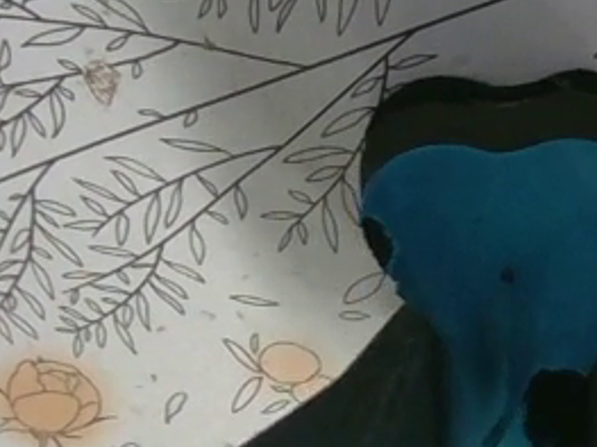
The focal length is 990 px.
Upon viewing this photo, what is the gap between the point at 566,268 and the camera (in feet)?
0.371

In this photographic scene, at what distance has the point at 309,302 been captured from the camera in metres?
0.159

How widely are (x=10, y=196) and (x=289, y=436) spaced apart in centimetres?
7.9

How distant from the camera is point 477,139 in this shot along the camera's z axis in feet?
0.384

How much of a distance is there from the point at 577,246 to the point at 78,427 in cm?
10.8

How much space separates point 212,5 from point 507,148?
43 mm

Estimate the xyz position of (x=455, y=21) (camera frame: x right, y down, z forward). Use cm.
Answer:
(2.0, -2.6, 12.5)

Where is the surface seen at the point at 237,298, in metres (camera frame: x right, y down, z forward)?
(-0.009, 0.012, 0.161)

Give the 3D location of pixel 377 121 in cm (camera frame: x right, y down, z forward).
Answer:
(1.1, -1.4, 13.4)

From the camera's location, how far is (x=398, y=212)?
0.116 metres

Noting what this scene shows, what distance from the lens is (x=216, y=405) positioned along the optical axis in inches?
6.98

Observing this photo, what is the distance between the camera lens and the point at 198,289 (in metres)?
0.162

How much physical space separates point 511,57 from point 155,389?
0.288 ft

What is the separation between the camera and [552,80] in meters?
0.127

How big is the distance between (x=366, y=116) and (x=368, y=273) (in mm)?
28

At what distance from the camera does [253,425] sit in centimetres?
17.8

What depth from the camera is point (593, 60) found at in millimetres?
124
